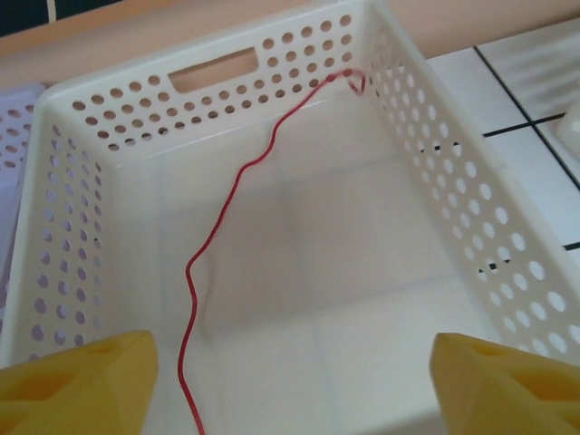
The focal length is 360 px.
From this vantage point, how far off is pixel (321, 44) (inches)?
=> Roughly 10.7 inches
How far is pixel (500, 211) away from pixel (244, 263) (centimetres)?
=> Roughly 16.1 centimetres
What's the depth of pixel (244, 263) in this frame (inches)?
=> Roughly 10.0 inches
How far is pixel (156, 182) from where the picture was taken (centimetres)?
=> Roughly 30.0 centimetres
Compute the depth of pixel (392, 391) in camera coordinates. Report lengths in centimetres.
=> Roughly 20.1 centimetres
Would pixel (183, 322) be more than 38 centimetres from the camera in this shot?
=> No
